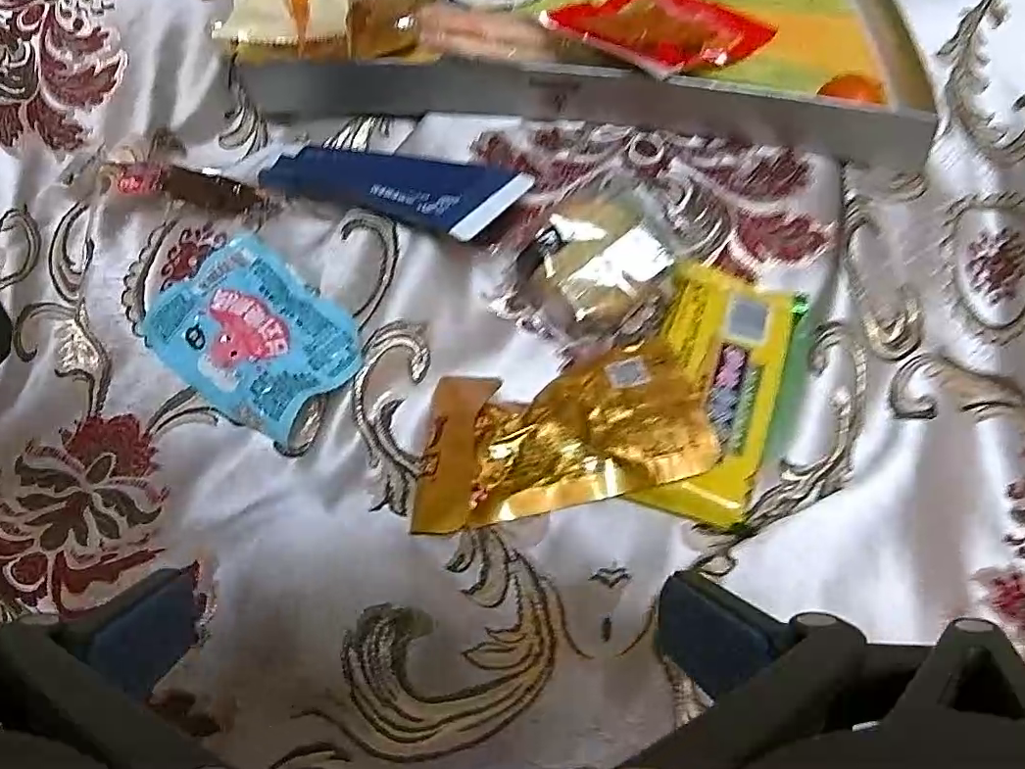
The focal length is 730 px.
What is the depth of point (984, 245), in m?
0.258
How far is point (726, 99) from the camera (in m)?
0.282
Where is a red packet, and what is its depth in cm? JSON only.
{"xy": [661, 27], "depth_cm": 32.1}
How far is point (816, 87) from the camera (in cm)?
31.5
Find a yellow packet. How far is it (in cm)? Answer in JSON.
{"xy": [726, 328], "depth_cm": 26.2}
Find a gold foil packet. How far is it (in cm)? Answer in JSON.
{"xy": [617, 425], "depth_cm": 24.3}
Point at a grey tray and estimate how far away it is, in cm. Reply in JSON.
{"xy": [890, 134], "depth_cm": 26.4}
